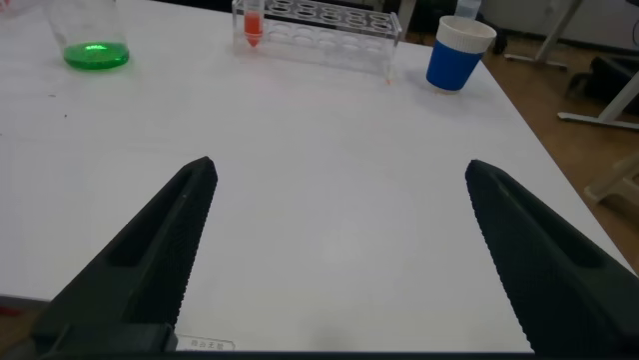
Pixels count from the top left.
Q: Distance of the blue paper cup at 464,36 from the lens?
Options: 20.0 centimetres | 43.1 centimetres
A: 43.1 centimetres
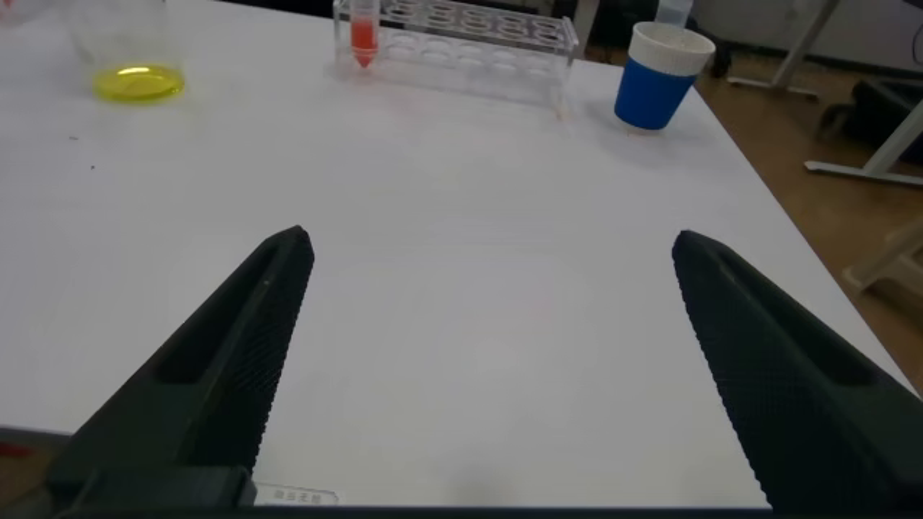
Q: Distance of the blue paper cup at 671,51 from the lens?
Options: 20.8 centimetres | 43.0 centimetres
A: 43.0 centimetres
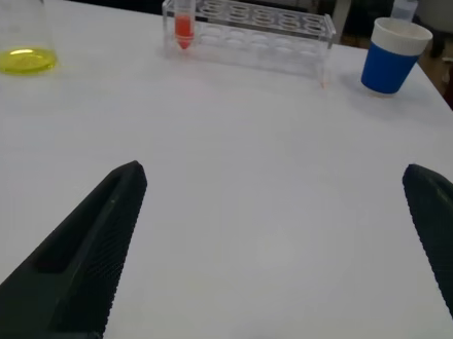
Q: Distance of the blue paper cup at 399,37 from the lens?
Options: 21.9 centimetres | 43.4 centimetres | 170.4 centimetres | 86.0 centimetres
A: 43.4 centimetres
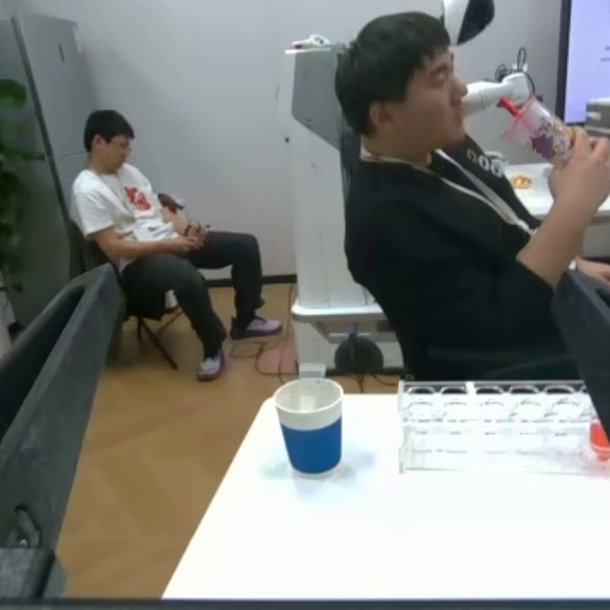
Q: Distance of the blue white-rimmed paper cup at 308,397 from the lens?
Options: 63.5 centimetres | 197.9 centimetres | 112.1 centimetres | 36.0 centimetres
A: 63.5 centimetres
